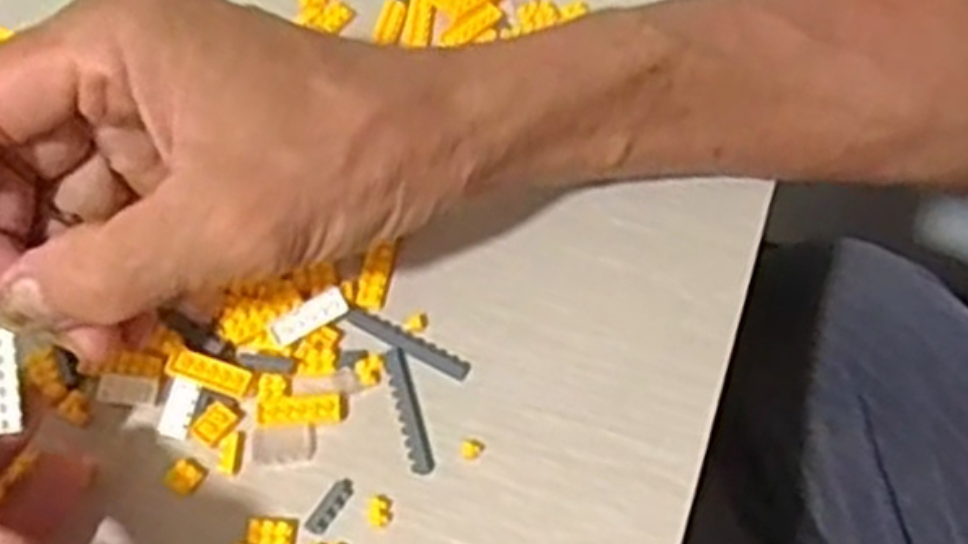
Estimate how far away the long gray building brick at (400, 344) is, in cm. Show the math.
Endpoints: (345, 313), (468, 376)
True span ≈ 4.1 cm
Span in the image = √((468 − 345)² + (376 − 313)²) = 138 px
Focal length ≈ 1190 px
Depth = focal length × true span / span in the image = 1190 × 4.1 / 138 = 35.4 cm
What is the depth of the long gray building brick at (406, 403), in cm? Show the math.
Endpoints: (391, 345), (425, 477)
True span ≈ 4.0 cm
Span in the image = √((425 − 391)² + (477 − 345)²) = 136 px
Depth = focal length × true span / span in the image = 1190 × 4.0 / 136 = 35.0 cm
